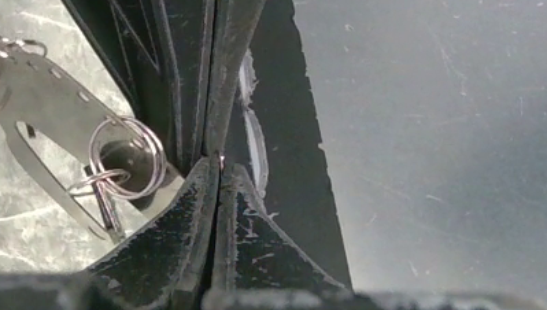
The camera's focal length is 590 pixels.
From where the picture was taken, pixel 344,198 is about 17.0 in away.
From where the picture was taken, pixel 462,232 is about 17.6 in away.
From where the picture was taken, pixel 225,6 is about 5.7 in away.
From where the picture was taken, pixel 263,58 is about 17.5 in away.
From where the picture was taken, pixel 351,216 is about 16.9 in away.
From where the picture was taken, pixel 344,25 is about 18.5 in away.
